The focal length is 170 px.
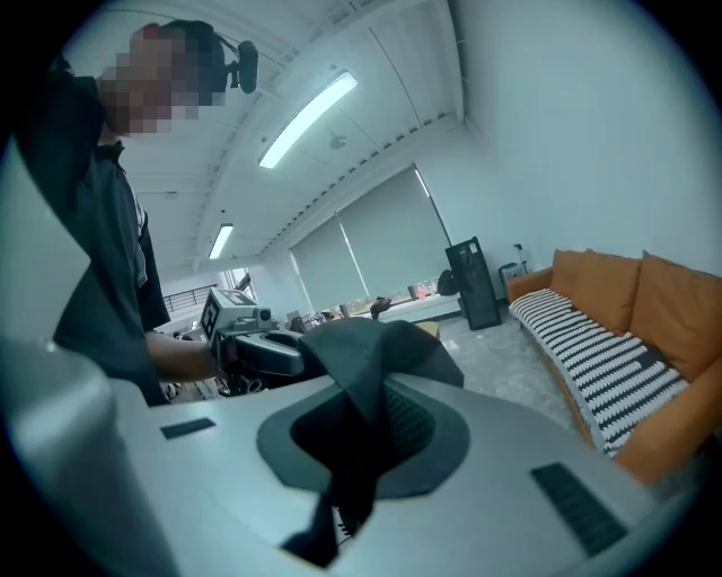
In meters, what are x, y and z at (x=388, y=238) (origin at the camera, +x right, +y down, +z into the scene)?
(0.379, -0.863, 2.863)

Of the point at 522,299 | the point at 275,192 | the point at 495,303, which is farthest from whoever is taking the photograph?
the point at 275,192

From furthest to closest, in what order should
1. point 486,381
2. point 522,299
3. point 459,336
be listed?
point 459,336
point 522,299
point 486,381

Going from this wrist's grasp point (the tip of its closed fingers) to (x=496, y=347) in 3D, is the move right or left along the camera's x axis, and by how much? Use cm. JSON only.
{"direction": "right", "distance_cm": 124.1}

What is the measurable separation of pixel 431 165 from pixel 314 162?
1704 millimetres

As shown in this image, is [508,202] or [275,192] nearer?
[508,202]

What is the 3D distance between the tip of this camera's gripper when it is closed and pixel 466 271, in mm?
1989

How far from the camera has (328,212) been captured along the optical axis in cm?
323.6

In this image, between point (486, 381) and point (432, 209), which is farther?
point (432, 209)

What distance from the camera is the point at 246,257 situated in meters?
3.893

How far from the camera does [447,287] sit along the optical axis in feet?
8.125

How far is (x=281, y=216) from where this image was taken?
10.241 feet

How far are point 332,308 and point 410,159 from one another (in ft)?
10.902

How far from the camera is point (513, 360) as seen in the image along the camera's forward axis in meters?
1.073

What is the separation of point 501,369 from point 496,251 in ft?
5.252

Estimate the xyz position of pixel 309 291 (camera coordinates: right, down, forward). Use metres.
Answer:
(-1.413, 0.076, 4.108)

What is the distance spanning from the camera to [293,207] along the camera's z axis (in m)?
3.015

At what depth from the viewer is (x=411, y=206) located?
2.551 meters

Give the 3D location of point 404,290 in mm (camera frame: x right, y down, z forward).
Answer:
(676, 34, 3012)

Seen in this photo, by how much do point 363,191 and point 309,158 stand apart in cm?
114.4

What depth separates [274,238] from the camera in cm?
388.5

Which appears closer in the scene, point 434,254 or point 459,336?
point 459,336

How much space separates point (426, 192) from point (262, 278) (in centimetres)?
474.5

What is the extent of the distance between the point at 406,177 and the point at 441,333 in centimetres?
246.7

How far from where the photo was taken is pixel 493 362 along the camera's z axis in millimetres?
1192

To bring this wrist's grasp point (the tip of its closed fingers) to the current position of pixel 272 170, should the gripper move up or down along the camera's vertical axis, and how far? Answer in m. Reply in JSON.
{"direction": "up", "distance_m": 1.631}

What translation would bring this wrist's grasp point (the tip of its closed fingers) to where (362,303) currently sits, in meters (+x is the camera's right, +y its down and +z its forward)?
(-0.075, 0.267, 3.404)
